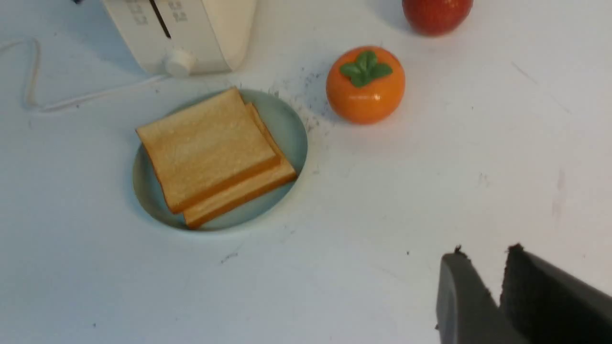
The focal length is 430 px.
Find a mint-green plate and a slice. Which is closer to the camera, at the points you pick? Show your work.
Mint-green plate: pixel (279, 116), depth ≈ 48.4 cm
Slice: pixel (209, 151), depth ≈ 43.6 cm
Comparison: 43.6 < 48.4
Answer: slice
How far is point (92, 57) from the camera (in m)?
0.60
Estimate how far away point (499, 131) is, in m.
0.44
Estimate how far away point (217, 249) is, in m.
0.41
